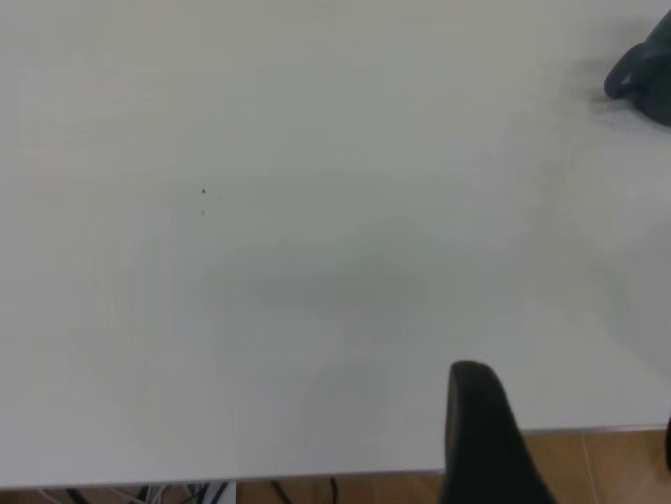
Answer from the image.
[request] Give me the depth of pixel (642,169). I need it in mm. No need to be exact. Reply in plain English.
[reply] Approximately 560 millimetres.
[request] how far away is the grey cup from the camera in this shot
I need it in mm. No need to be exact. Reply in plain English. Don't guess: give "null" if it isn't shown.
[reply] Around 540 millimetres.
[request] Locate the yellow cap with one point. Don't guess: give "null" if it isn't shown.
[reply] null
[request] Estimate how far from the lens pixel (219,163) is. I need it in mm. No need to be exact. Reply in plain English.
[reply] 563 millimetres or so.
